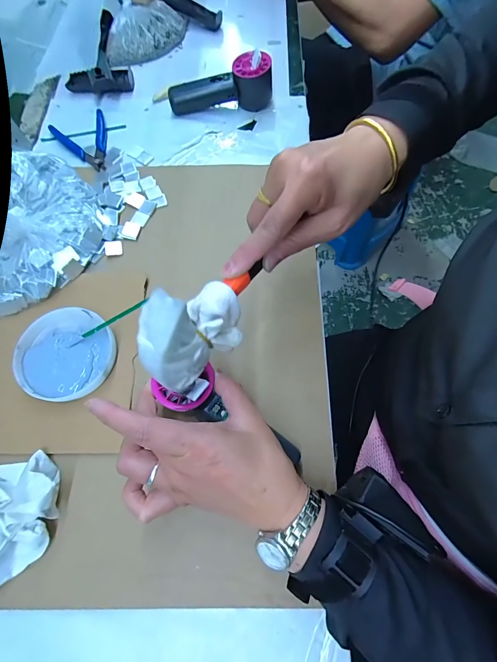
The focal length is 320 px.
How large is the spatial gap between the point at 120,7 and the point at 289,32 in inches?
12.21

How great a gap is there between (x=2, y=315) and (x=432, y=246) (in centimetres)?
137.5

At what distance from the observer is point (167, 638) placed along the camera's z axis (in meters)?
0.266

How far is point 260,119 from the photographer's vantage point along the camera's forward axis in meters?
0.487

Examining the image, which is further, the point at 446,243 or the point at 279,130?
the point at 446,243

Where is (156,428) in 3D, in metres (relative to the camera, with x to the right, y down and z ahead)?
(-0.067, 0.071, 0.228)

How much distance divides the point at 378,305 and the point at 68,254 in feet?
3.448

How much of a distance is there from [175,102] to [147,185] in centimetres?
15.5

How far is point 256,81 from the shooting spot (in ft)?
1.587

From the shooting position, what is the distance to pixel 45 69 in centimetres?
52.6

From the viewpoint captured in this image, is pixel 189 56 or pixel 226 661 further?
pixel 189 56

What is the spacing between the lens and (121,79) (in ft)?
1.705

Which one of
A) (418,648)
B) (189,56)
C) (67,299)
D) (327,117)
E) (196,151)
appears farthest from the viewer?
(327,117)

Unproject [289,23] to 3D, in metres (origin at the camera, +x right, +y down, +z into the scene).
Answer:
(0.076, -0.581, 0.596)

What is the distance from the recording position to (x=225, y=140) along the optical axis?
479 mm

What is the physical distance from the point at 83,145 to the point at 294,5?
21.39 inches

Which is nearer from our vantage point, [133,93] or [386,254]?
[133,93]

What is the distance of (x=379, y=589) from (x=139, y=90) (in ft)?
2.279

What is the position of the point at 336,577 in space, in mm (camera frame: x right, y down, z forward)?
(61, 171, 219)

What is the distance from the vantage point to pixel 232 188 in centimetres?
48.4

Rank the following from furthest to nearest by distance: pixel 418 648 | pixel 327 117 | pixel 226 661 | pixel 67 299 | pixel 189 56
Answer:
1. pixel 327 117
2. pixel 189 56
3. pixel 67 299
4. pixel 226 661
5. pixel 418 648

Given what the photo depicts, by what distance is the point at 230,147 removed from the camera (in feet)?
1.552

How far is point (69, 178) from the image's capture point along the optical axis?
0.405 metres
